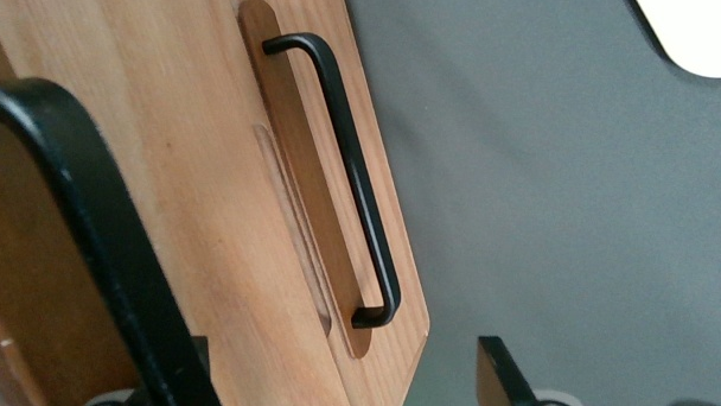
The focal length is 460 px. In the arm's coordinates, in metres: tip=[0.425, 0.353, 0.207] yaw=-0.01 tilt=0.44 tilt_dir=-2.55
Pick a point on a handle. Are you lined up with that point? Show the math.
Handle: pixel (369, 317)
Spot straight below the gripper: (459, 156)
Gap right in the picture: about -0.025 m
Gap up in the picture: about -0.062 m
Picture right, in the arm's axes = (cos(yaw), sin(yaw)) = (cos(-0.01), sin(-0.01)) = (1.000, -0.010)
Picture up, in the arm's axes = (-sin(yaw), cos(yaw)) = (0.010, 1.000)
Move = gap right * picture right + gap up * picture up = -0.025 * (1.000, -0.010) + (-0.062) * (0.010, 1.000) = (-0.026, -0.062) m
Goal = tip + move = (0.425, 0.353) + (-0.026, -0.062) = (0.399, 0.291) m
Length of the move = sqrt((-0.026)^2 + (-0.062)^2) = 0.067 m
Lined up (within 0.02 m)? 0.067 >= 0.02, so no
